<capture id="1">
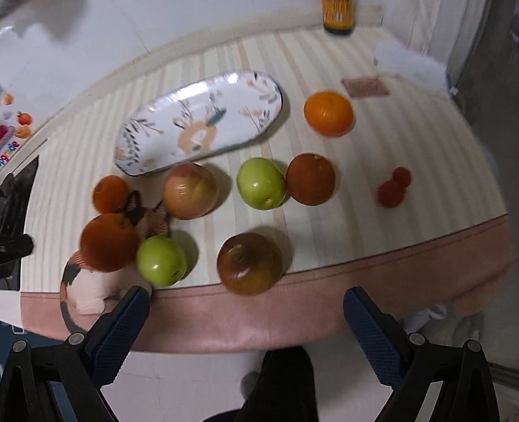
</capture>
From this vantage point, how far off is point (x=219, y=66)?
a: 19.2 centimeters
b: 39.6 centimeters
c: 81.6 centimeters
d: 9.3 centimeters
b
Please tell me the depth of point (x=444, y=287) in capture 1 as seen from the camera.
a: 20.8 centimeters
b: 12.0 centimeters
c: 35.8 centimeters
a
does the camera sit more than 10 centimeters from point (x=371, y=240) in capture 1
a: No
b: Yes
b
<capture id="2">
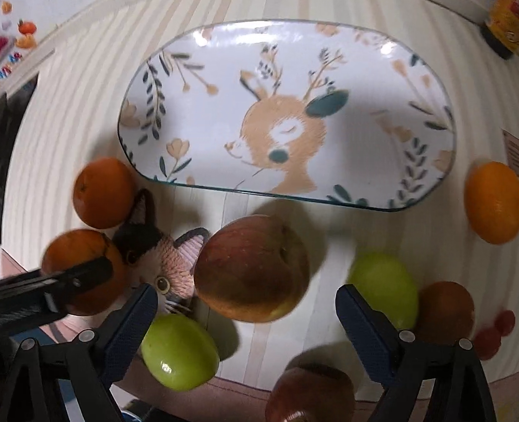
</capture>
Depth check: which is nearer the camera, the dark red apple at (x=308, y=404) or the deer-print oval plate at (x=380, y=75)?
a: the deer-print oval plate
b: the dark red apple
b
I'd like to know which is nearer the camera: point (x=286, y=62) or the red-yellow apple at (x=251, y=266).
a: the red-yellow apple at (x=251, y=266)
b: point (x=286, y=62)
a
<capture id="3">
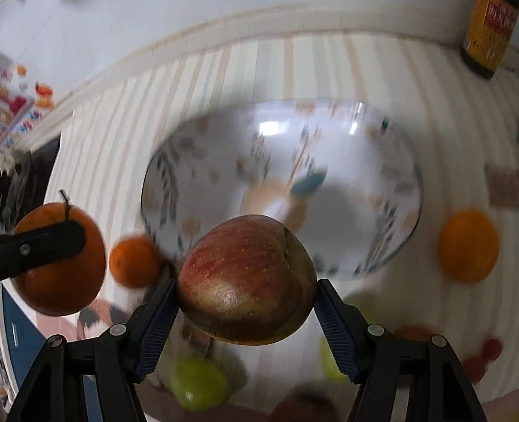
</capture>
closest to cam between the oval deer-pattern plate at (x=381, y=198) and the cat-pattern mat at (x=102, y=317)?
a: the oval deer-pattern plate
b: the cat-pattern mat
a
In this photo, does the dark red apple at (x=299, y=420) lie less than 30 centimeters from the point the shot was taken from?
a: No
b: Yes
b
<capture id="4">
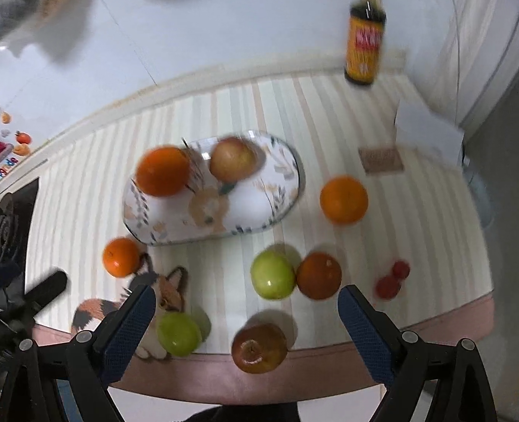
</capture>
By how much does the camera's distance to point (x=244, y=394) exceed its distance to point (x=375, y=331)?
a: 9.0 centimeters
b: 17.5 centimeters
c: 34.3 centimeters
b
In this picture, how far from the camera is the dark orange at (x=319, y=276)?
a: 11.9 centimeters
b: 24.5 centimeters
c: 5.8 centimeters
b
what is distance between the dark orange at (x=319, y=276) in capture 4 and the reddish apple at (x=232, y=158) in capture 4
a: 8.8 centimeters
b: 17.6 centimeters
b
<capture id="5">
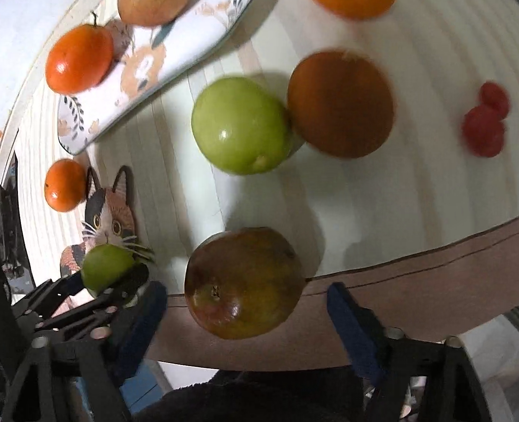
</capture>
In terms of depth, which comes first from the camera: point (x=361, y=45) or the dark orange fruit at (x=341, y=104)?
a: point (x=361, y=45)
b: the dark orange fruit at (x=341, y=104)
b
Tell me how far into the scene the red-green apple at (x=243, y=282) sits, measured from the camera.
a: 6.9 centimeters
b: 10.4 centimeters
b
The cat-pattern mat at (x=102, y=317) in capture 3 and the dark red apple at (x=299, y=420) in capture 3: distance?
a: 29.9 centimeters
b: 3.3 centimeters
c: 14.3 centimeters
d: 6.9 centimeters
a
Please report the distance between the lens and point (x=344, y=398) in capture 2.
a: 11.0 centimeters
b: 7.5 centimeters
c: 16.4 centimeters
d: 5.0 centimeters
a
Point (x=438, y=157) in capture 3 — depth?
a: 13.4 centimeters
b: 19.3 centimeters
b
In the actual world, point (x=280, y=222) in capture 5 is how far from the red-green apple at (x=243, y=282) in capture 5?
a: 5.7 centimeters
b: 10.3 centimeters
a
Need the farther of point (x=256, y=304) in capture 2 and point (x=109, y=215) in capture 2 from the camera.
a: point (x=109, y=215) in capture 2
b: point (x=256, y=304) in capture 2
a
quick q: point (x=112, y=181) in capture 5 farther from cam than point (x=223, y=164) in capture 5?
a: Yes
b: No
a
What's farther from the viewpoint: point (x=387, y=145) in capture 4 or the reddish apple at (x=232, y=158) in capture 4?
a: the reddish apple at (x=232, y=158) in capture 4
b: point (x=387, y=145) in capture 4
b
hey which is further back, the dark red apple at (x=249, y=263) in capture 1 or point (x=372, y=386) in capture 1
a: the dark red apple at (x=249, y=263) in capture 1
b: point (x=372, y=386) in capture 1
b
